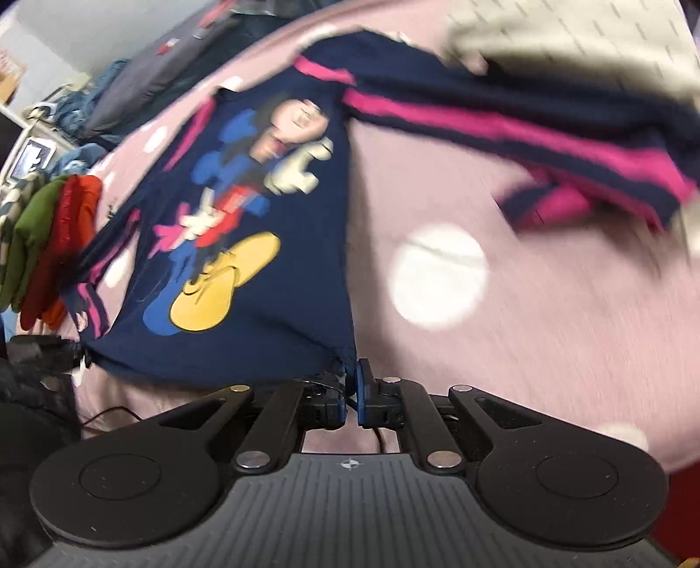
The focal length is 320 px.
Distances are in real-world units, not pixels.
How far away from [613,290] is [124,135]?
185.1 centimetres

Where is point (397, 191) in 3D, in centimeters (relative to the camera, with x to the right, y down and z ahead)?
(3.4, -6.9, 23.5)

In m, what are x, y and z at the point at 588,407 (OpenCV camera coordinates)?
(0.124, 0.065, 0.130)

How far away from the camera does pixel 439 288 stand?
194 millimetres

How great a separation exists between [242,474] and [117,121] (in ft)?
5.819

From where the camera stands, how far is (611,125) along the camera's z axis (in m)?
0.142

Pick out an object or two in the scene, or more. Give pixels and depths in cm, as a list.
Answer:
- pink polka-dot bedsheet [547,332]: 15.4 cm

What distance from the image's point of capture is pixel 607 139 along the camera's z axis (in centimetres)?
14.9

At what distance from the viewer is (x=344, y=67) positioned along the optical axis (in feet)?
1.049

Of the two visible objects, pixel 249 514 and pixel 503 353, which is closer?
pixel 249 514

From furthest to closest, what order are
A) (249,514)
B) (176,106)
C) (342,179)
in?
1. (176,106)
2. (342,179)
3. (249,514)

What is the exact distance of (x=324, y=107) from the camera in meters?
0.307

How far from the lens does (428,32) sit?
32.1 centimetres

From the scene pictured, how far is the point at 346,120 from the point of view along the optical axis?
291mm

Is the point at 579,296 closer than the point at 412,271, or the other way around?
the point at 579,296

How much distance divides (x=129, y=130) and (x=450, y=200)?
1.675m

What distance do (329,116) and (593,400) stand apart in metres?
0.317

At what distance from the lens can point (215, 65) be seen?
868 millimetres
